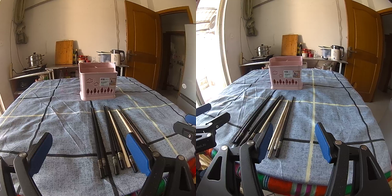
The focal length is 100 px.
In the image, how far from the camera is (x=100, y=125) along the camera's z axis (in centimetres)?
26.1

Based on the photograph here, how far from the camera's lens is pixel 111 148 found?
18.9cm

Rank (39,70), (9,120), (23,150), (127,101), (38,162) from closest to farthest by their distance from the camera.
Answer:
(38,162), (23,150), (9,120), (127,101), (39,70)

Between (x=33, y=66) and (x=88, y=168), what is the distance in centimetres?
155.2

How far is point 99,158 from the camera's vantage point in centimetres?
16.6

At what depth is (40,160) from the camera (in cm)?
6.6

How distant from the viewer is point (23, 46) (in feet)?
4.254

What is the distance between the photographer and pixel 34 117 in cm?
26.7

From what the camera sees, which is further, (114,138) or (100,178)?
(114,138)

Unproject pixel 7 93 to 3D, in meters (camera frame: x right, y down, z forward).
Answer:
(-1.314, -0.100, 1.022)

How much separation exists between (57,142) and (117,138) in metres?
0.139

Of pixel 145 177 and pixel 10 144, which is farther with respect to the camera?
pixel 10 144

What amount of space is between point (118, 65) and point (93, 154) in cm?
137.1

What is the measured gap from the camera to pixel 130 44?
1382 mm

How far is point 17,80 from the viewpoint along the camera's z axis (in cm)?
122.1

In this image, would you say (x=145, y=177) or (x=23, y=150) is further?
(x=23, y=150)

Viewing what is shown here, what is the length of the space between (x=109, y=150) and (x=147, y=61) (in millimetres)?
1787

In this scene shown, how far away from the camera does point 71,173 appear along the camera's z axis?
132 millimetres

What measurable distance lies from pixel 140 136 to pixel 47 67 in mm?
1405

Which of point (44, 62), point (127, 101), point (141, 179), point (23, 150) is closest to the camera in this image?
point (141, 179)

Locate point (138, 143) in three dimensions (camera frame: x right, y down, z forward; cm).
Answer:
(3.9, 4.1, 8.1)

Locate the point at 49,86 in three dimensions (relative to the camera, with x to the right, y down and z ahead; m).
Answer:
(-0.289, -0.077, 0.554)

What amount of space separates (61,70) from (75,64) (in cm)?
24.9
